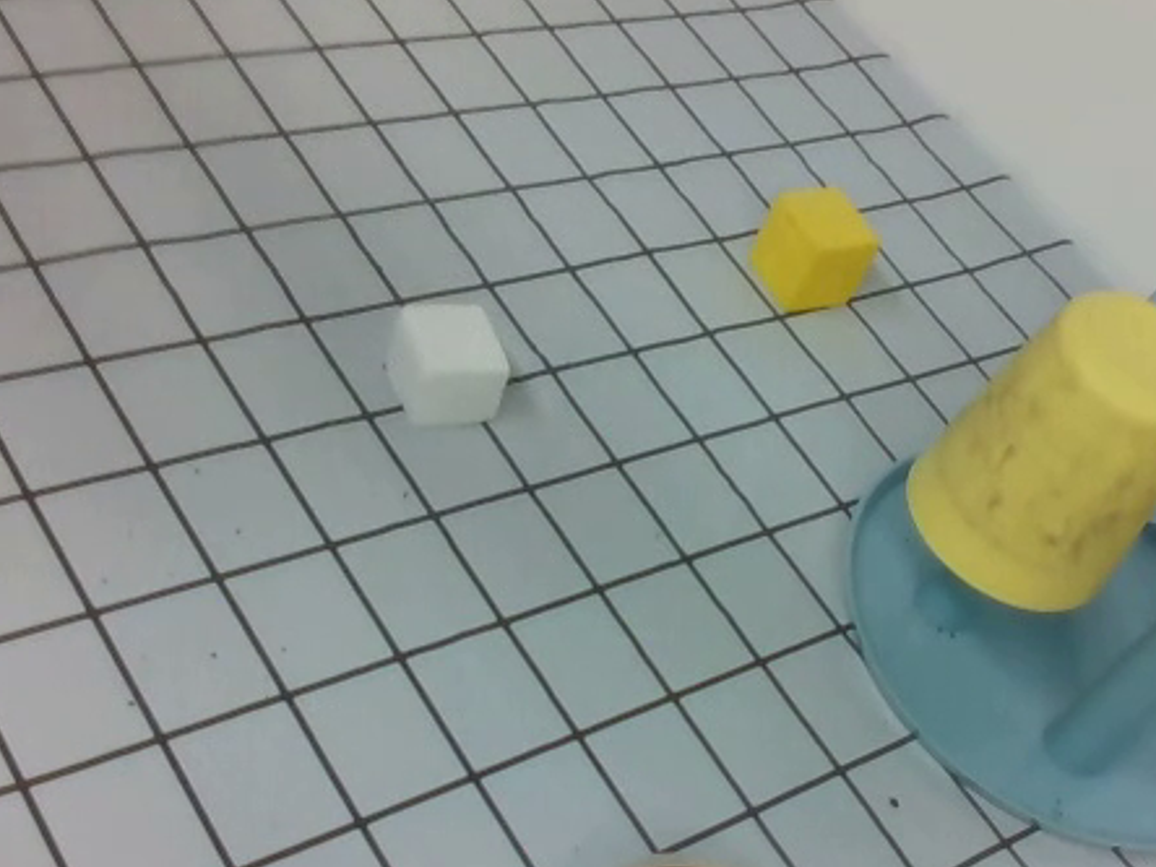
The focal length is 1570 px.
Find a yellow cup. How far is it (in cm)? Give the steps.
Pixel: (1032, 498)
Edges: (995, 377), (1145, 519)
Size in the image = √((1145 − 995)² + (519 − 377)²) = 207 px
Physical size ≈ 6.4 cm
Depth = focal length × physical size ÷ size in the image = 1570 × 6.4 ÷ 207 = 48.5 cm
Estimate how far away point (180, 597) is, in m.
0.488
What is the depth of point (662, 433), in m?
0.597
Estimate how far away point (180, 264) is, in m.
0.568
